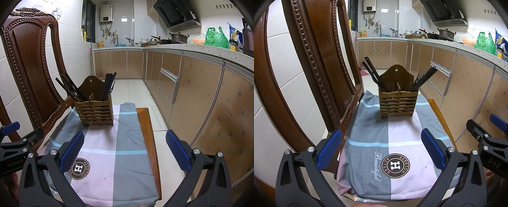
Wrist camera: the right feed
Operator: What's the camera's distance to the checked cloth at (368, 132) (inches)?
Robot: 13.6 inches
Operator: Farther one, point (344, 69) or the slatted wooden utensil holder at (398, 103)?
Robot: the slatted wooden utensil holder at (398, 103)
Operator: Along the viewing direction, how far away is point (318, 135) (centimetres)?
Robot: 69.3 centimetres
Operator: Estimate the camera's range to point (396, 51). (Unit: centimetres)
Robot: 203.3 centimetres
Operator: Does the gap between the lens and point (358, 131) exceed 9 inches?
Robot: yes
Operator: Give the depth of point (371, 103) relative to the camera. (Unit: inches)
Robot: 19.2 inches
